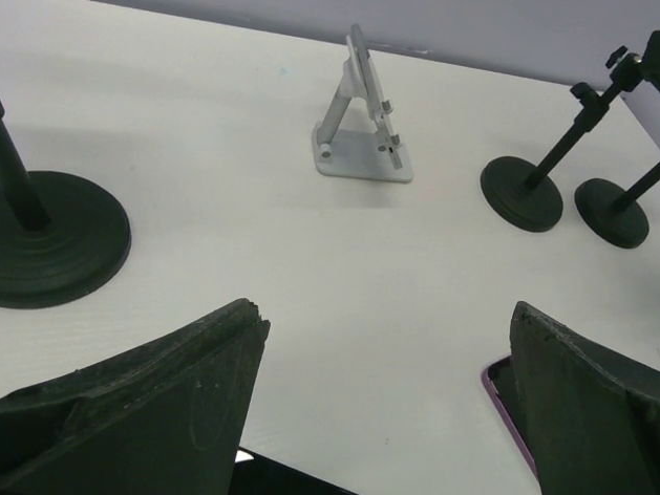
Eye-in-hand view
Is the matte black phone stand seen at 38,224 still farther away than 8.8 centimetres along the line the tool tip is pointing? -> Yes.
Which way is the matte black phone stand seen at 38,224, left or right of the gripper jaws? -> Left.
